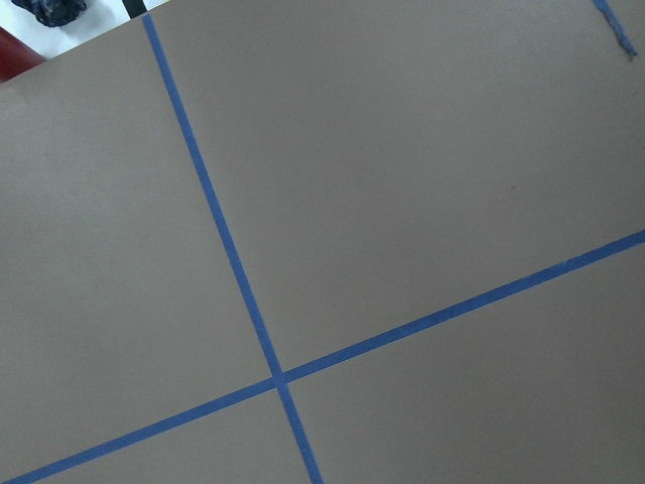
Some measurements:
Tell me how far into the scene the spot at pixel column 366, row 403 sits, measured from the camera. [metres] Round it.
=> 0.40 metres or so.
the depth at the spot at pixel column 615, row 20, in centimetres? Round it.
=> Approximately 42 centimetres.
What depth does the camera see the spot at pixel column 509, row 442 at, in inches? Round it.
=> Roughly 15 inches from the viewpoint.
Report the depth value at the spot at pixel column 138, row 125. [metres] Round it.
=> It's 0.47 metres away.
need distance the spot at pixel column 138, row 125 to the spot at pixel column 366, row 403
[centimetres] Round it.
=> About 34 centimetres apart.
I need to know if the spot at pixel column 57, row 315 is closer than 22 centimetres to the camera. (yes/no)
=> No.
